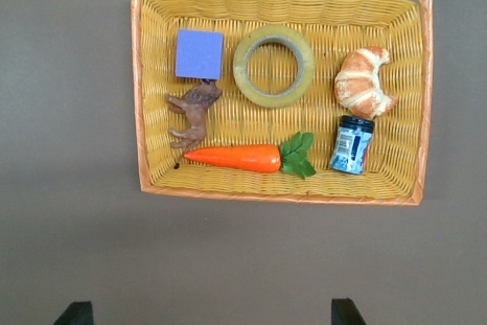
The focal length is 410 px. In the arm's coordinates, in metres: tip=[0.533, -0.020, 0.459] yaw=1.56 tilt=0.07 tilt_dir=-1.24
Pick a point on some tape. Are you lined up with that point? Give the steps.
Tape: pixel (281, 35)
Where the gripper would land: (250, 159)
Offset right in the image ≈ 0.045 m
Offset up in the image ≈ 0.171 m
Image right, in the arm's axes = (cos(yaw), sin(yaw)) = (cos(1.56), sin(1.56)) = (0.011, 1.000)
Image up, in the arm's axes = (-sin(yaw), cos(yaw)) = (-1.000, 0.011)
Move = offset right * image right + offset up * image up = 0.045 * (0.011, 1.000) + 0.171 * (-1.000, 0.011) = (-0.171, 0.047) m
Goal = tip + move = (0.533, -0.020) + (-0.171, 0.047) = (0.362, 0.027) m
Length of the move = sqrt((-0.171)^2 + 0.047^2) = 0.177 m
Lined up (within 0.02 m)? 0.177 >= 0.02, so no
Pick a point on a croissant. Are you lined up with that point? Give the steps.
Croissant: pixel (357, 90)
Where the gripper would land: (250, 159)
Offset right in the image ≈ 0.148 m
Offset up in the image ≈ 0.096 m
Image right, in the arm's axes = (cos(yaw), sin(yaw)) = (cos(1.56), sin(1.56)) = (0.011, 1.000)
Image up, in the arm's axes = (-sin(yaw), cos(yaw)) = (-1.000, 0.011)
Move = offset right * image right + offset up * image up = 0.148 * (0.011, 1.000) + 0.096 * (-1.000, 0.011) = (-0.094, 0.149) m
Goal = tip + move = (0.533, -0.020) + (-0.094, 0.149) = (0.439, 0.129) m
Length of the move = sqrt((-0.094)^2 + 0.149^2) = 0.176 m
Lined up (within 0.02 m)? 0.176 >= 0.02, so no
